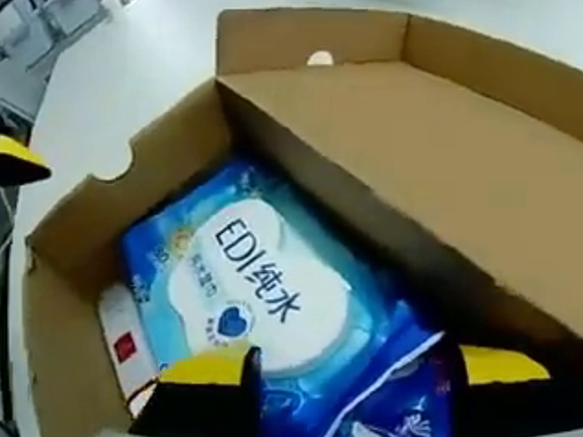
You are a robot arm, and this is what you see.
Please identify which of point <366, 371> and point <78, 179> is nearest the camera. point <366, 371>
Please identify which of point <442, 158> and point <63, 280> is nearest the camera. point <442, 158>
Please identify which of point <92, 349> and point <166, 13> is nearest the camera. point <92, 349>
What's the distance to point <337, 388> from the camera position in millimeters? No need to be exact. Digits only. 129
How far is point <442, 158> away from point <366, 371> in millimeters? No need to be exact. Digits only. 82
How far is point <166, 13> from point <78, 179> in millimeters? No need to be exact. Digits only. 555
